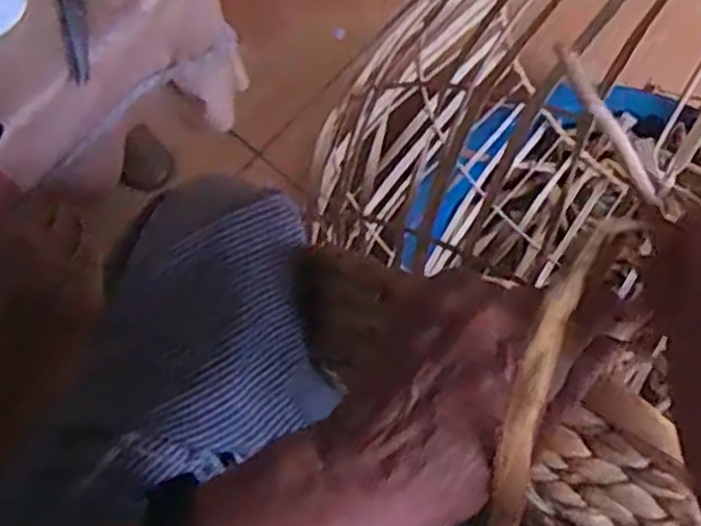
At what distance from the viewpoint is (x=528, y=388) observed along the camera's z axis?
303 millimetres

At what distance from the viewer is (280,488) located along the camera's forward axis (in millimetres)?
335

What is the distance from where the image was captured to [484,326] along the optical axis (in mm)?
336

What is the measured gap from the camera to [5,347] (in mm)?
757

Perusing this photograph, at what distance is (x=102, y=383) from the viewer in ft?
1.574

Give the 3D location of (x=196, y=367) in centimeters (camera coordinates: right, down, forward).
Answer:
(-9.0, 6.0, 47.6)

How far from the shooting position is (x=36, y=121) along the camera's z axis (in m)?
0.573

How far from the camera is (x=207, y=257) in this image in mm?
484

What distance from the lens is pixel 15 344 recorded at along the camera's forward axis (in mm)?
762

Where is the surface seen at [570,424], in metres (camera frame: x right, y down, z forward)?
(0.113, 0.081, 0.401)

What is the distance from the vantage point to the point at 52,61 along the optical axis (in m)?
0.572

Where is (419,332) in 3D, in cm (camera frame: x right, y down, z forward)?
(3.1, 2.9, 34.4)
